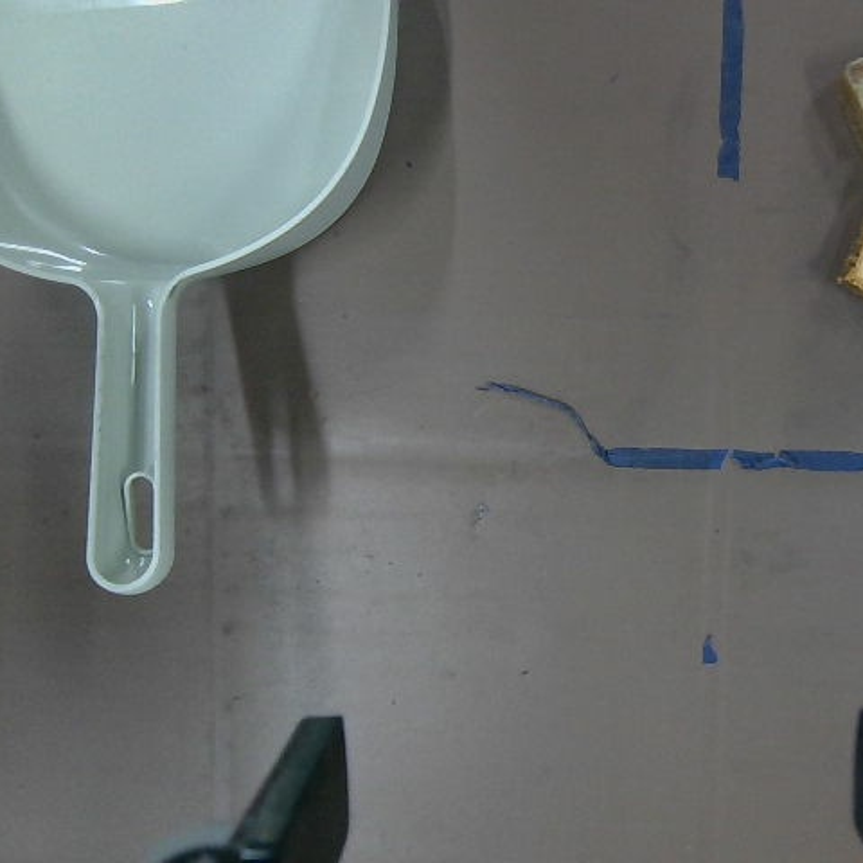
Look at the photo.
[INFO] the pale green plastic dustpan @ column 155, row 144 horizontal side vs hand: left
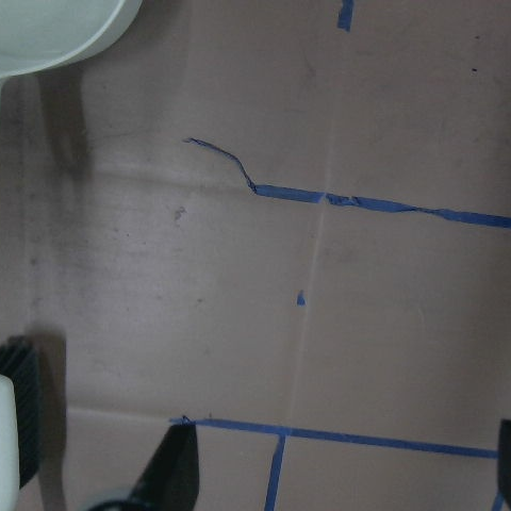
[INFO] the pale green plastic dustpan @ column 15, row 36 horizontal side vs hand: left
